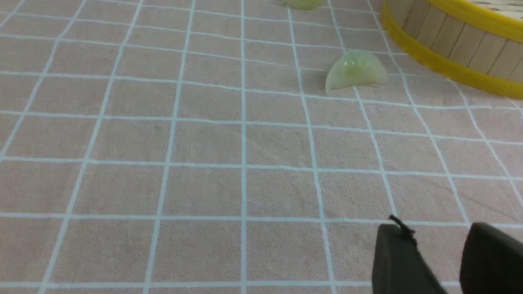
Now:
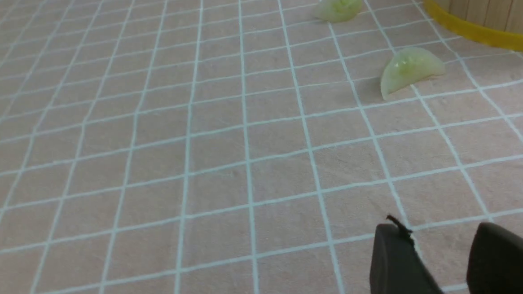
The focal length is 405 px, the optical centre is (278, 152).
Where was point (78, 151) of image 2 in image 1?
out of view
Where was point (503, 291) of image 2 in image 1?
on the gripper
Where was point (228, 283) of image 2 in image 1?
[123, 239]
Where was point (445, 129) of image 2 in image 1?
[376, 134]
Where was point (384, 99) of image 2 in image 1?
[326, 93]
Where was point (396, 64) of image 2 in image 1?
[345, 63]
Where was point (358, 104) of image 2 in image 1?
[300, 91]
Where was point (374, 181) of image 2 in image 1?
[301, 167]
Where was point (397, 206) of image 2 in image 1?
[317, 196]
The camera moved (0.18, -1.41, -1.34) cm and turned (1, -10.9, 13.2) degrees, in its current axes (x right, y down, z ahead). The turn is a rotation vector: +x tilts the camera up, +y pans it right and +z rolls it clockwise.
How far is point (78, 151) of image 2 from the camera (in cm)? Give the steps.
Same point in image 1: out of view, so can't triangulate
Estimated depth ≈ 34.3 cm
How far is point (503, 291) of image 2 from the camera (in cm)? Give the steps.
Same point in image 1: it moves with the camera, so can't triangulate
Estimated depth ≈ 9.6 cm
